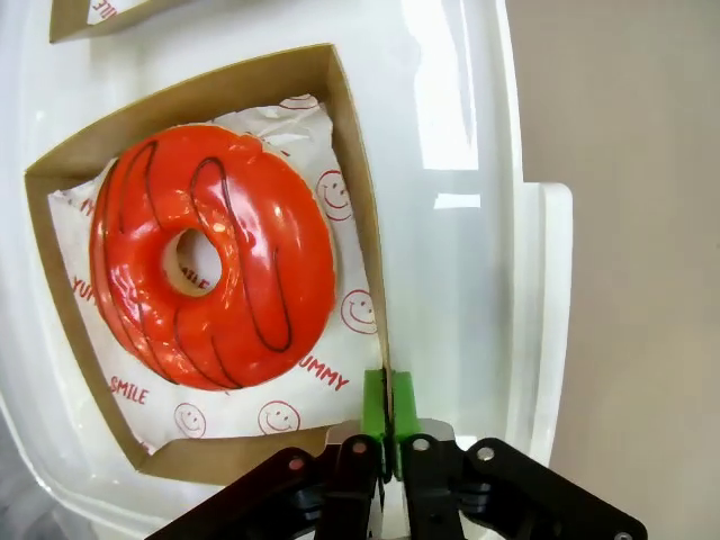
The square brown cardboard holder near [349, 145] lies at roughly 13 cm from the camera.
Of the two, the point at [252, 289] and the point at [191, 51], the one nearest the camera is the point at [252, 289].
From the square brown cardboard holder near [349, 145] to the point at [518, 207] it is 6 cm.
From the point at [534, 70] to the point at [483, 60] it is 2 cm.
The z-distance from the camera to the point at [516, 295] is 13 cm.
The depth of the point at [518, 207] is 12 cm.
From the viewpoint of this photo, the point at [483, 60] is 13 cm away.
